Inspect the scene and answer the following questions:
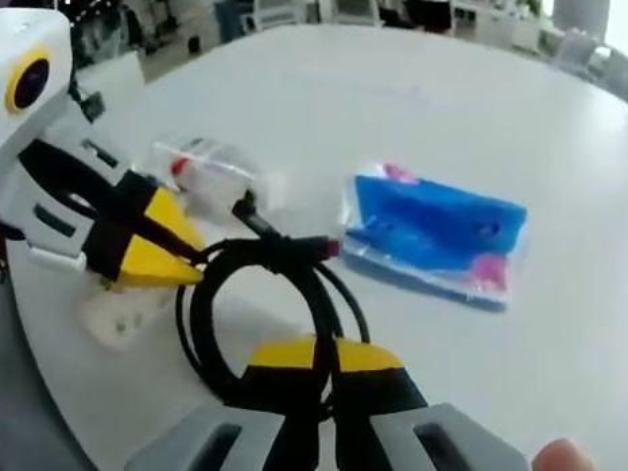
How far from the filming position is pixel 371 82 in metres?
0.427

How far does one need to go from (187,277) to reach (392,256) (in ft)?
0.433

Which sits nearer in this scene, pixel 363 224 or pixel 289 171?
pixel 363 224

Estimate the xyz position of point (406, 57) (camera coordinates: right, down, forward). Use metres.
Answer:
(0.206, -0.399, 0.528)

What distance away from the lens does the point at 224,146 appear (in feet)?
0.795

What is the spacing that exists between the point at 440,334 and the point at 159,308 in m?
0.205

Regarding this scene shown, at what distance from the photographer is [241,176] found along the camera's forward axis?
0.754 feet

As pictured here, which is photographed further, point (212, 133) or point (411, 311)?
point (212, 133)

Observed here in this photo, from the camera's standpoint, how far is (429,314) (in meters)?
0.176

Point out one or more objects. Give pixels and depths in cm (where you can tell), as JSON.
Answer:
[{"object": "cable", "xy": [258, 312]}, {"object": "packet", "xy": [437, 233], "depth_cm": 19.6}]

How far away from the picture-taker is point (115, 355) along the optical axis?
17.1 centimetres

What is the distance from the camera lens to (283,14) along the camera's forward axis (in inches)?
85.55

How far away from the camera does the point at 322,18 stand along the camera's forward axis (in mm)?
2908

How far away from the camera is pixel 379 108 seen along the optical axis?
36.2 centimetres

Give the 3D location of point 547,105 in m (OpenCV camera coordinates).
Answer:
(0.445, -0.238, 0.365)

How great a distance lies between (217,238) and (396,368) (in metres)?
0.195

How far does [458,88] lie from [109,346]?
1.927 ft

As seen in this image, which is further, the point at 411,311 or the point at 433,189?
the point at 433,189
